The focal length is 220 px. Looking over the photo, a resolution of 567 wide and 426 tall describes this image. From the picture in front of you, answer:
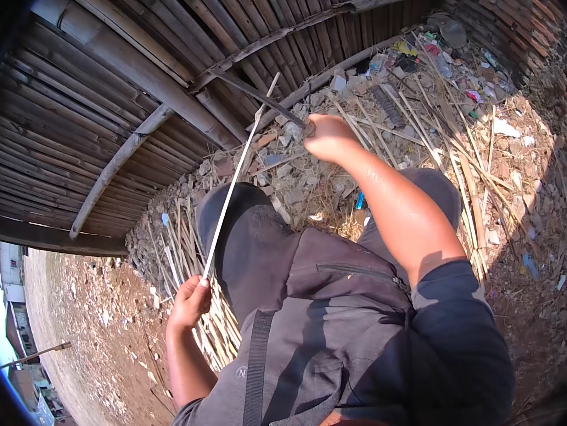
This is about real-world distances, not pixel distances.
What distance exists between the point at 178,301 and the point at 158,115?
0.571 m

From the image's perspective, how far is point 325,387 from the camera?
0.172 m

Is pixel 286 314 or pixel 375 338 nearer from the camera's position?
pixel 375 338

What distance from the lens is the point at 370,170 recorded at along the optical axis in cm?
31.8

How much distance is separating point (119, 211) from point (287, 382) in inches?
48.85

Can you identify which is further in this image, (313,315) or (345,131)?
(345,131)

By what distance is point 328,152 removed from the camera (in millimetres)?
357

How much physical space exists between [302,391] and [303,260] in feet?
0.574

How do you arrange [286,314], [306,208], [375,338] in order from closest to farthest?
[375,338]
[286,314]
[306,208]

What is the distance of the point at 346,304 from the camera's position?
12.81 inches

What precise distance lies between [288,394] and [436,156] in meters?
0.845

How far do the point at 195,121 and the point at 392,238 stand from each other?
0.696 meters

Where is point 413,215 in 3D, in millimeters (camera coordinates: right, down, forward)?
(182, 4, 267)

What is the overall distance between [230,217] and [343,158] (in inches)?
9.24

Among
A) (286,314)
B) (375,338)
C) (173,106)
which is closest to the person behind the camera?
(375,338)

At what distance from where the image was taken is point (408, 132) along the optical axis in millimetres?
705

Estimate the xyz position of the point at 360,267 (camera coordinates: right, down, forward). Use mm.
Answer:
(113, 81, 304)

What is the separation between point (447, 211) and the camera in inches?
12.27

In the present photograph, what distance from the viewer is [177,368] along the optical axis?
12.25 inches

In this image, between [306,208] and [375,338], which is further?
[306,208]

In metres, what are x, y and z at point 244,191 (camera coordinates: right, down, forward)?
(-0.082, -0.045, 0.452)

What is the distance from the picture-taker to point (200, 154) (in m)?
0.889

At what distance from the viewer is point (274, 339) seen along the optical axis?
273 millimetres
